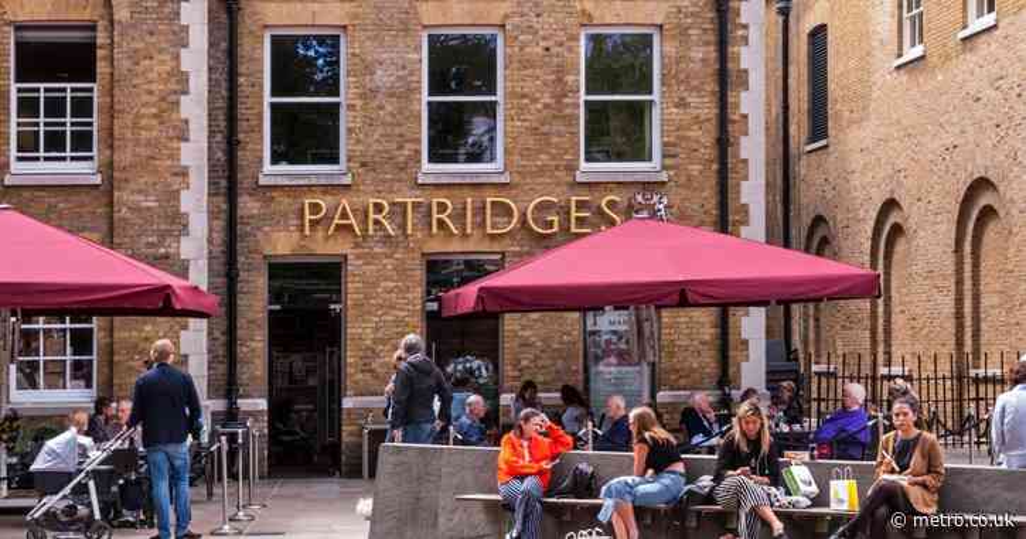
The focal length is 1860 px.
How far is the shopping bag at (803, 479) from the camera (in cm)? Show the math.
Edges: (793, 463), (811, 499)
True size: about 30.9 cm
Size in the image = sqrt((811 - 793)^2 + (499 - 463)^2) = 40 px
Distance = focal length * true size / size in the image = 1860 * 30.9 / 40 = 1436.8 cm
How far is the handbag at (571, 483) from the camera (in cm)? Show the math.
Edges: (552, 489), (595, 489)
True size: about 33.9 cm
Size in the image = 595 - 552 = 43 px
Distance = focal length * true size / size in the image = 1860 * 33.9 / 43 = 1466.4 cm
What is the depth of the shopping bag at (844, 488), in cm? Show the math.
Edges: (844, 465), (844, 511)
True size: about 34.6 cm
Size in the image = 511 - 465 = 46 px
Distance = focal length * true size / size in the image = 1860 * 34.6 / 46 = 1399.0 cm
